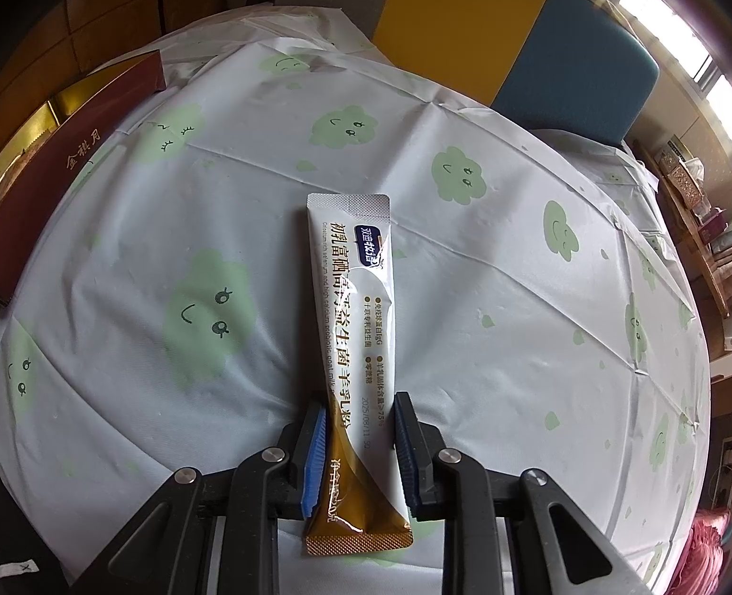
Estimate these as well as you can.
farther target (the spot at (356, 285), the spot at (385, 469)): spot at (356, 285)
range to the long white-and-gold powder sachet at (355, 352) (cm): 11.4
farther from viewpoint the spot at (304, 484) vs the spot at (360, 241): spot at (360, 241)
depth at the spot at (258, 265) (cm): 13.6
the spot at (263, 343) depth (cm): 12.1
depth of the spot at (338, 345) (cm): 11.4
